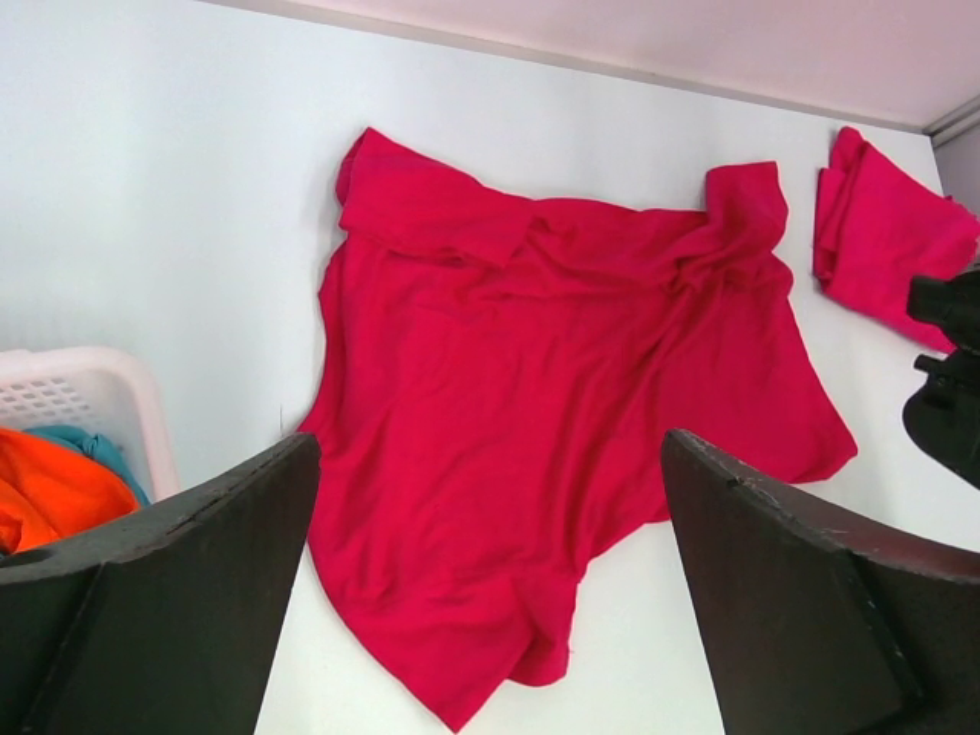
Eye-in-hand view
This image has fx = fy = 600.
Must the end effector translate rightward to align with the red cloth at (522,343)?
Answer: Yes
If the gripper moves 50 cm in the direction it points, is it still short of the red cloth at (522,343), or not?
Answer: No
